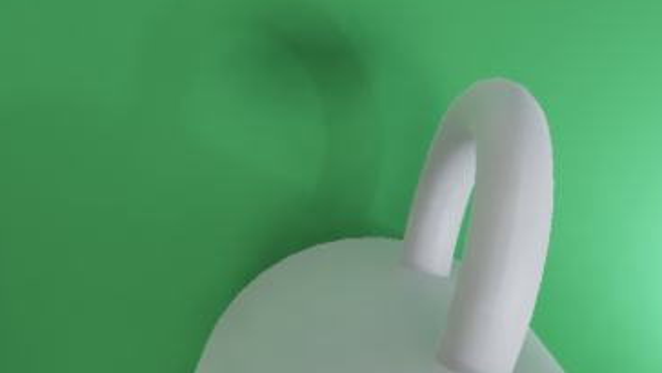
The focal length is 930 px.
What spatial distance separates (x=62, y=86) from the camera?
19.5 cm

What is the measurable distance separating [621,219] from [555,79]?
0.109ft

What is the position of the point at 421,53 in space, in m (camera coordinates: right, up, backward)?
(0.019, 0.028, -0.195)

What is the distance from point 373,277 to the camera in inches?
6.46

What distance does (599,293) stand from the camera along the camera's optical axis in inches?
7.98

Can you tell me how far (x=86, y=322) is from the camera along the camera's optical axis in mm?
202

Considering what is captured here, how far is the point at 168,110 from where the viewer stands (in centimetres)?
19.6

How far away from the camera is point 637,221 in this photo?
20.1 centimetres

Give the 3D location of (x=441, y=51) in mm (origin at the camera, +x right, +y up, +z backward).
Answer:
(23, 28, -195)

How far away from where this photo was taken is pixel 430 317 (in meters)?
0.140

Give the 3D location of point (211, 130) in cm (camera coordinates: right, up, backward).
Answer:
(-2.5, 1.2, -19.7)

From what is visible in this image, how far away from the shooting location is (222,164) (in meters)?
0.198

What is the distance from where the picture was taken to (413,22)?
19.4 cm
